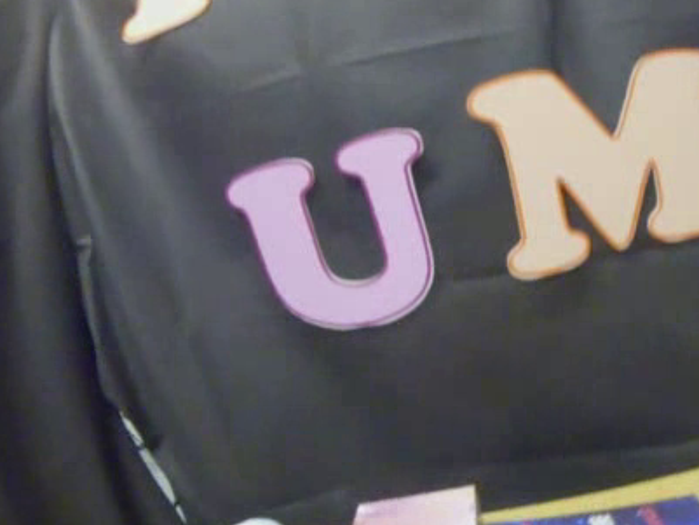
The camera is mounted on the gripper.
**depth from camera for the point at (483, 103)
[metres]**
0.775 m

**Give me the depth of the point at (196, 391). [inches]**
37.6 in

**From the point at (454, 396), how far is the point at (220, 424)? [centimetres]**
41.7 cm

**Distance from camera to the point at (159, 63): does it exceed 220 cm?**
No

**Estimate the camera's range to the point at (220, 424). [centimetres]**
95.2 cm

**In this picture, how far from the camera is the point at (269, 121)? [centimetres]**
86.8 cm

